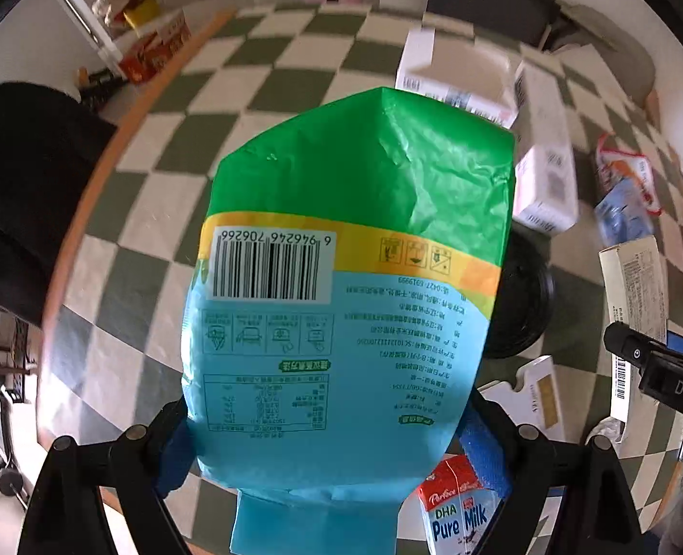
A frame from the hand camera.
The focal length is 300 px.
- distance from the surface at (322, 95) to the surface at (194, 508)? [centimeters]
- 40.4 centimeters
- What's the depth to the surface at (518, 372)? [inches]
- 7.3 inches
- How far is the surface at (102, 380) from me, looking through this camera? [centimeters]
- 19.5 centimeters
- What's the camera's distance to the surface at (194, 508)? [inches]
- 6.6 inches
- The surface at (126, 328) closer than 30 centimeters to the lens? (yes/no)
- yes
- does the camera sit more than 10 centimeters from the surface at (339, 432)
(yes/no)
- no
